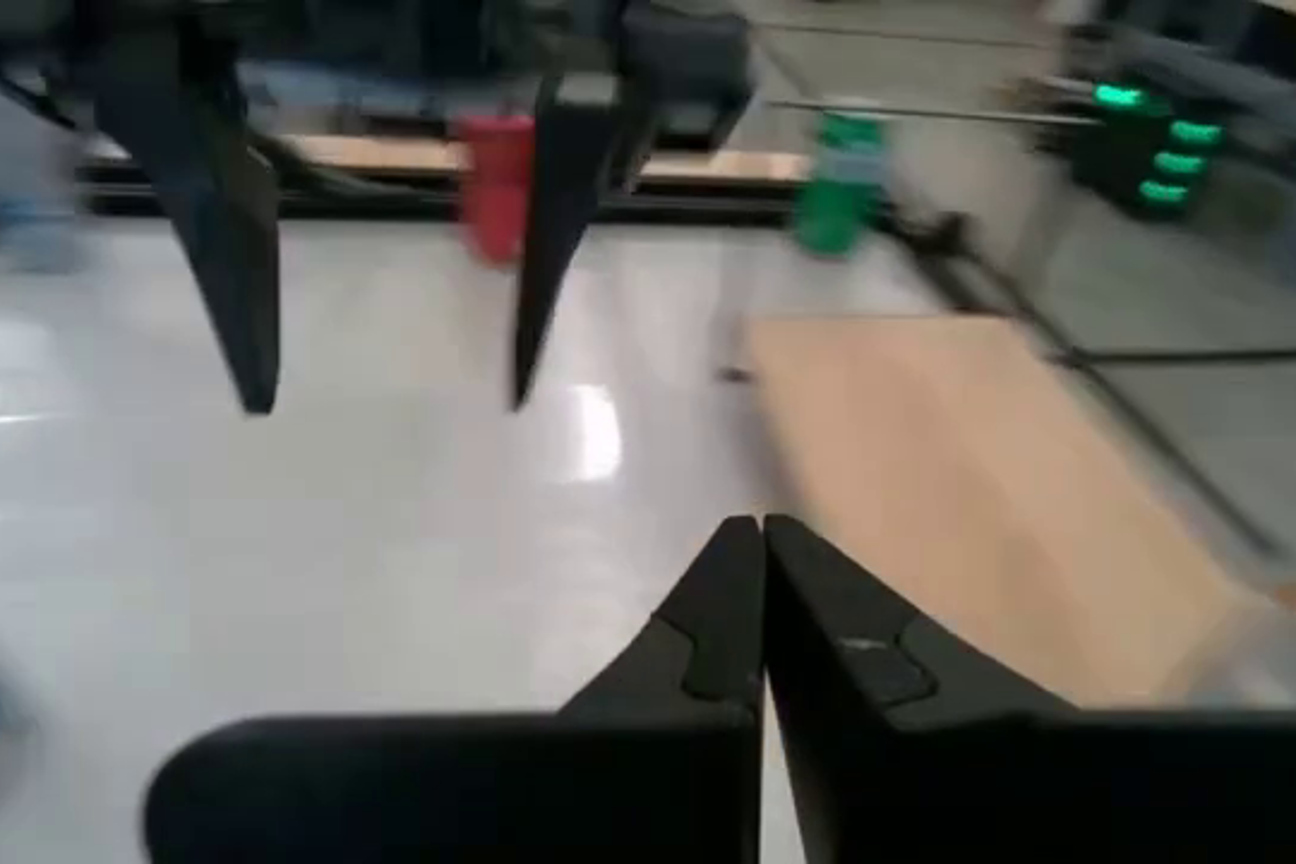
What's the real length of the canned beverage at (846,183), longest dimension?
about 4.7 in
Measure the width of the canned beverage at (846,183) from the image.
about 2.4 in
